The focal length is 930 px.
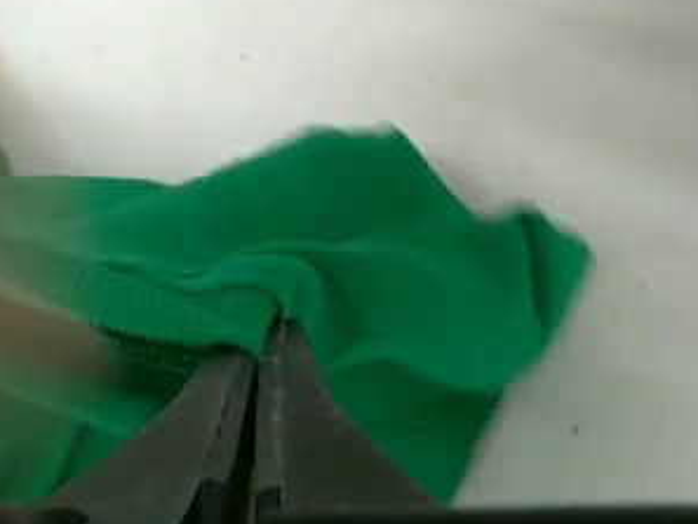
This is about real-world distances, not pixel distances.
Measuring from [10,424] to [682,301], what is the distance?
241mm

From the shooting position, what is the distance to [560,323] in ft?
1.07

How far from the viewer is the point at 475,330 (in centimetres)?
31.4

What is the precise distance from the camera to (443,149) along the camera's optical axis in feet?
1.25

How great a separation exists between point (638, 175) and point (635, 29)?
0.242 feet

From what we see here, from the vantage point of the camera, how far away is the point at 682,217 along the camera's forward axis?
13.26 inches

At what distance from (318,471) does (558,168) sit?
0.959 feet

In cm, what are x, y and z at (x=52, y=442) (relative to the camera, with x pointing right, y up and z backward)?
(-10.6, -6.4, -32.9)

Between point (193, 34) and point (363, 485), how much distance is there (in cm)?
40.6

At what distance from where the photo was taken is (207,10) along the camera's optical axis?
1.522 feet

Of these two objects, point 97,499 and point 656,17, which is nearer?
point 97,499

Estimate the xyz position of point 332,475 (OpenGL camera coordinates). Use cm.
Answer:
(-0.2, -1.9, -8.5)

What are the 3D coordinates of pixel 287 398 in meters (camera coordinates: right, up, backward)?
(-0.007, -0.015, -0.106)

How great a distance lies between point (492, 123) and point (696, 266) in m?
0.10

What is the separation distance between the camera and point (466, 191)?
0.37 meters

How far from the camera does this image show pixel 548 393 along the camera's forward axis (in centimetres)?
31.7

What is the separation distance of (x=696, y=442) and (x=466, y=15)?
0.21 metres

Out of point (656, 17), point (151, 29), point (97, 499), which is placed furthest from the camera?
point (151, 29)

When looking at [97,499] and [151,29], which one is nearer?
[97,499]

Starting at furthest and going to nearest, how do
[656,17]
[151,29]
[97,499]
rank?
1. [151,29]
2. [656,17]
3. [97,499]

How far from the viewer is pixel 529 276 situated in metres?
0.33

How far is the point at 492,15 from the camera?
411 mm
